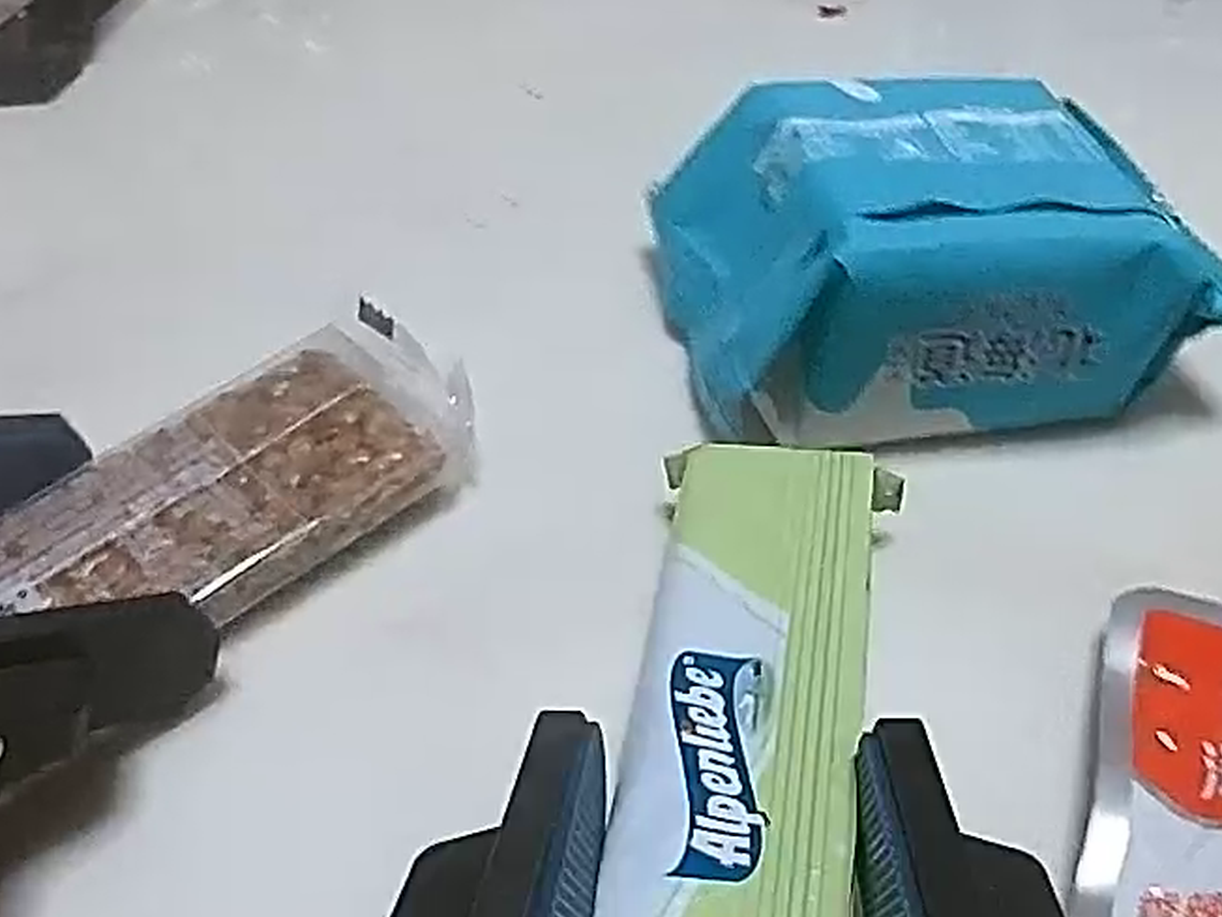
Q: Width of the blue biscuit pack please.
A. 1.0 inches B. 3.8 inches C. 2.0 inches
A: B
